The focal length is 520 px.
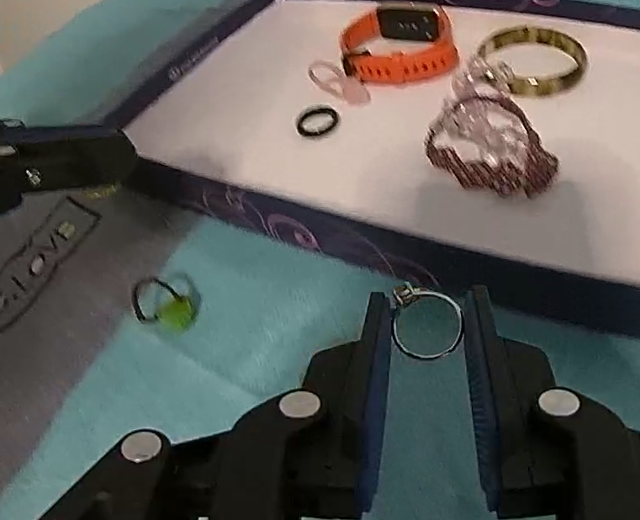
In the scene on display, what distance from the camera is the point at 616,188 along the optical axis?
18.8 cm

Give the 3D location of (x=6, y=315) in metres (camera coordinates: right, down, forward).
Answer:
(-0.168, 0.035, 0.237)

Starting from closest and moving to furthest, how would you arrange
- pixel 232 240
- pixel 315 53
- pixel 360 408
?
pixel 360 408 → pixel 232 240 → pixel 315 53

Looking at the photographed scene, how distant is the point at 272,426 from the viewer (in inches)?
3.01

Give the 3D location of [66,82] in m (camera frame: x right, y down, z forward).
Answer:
(-0.228, -0.141, 0.393)

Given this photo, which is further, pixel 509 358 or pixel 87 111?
pixel 87 111

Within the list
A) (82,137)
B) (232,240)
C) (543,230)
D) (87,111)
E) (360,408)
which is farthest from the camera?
(87,111)

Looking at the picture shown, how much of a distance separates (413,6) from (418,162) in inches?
4.61

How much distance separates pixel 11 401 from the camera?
20.2 cm

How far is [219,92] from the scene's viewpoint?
30.4cm

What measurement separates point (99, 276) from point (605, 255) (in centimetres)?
22.4

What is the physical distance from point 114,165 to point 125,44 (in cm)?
29.9

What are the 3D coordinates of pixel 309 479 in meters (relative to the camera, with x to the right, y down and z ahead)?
(-0.003, 0.032, 0.070)

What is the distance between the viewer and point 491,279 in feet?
0.531

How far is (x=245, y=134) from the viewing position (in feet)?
0.900

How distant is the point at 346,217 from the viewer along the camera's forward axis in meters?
0.176

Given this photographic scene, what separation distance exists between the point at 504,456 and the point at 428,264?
10.8cm

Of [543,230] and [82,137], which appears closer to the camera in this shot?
[82,137]

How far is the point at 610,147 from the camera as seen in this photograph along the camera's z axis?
0.202 m

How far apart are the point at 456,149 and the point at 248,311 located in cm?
11.7

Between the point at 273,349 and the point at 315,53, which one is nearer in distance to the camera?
the point at 273,349

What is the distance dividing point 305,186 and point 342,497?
0.181 meters

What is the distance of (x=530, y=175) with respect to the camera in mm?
195
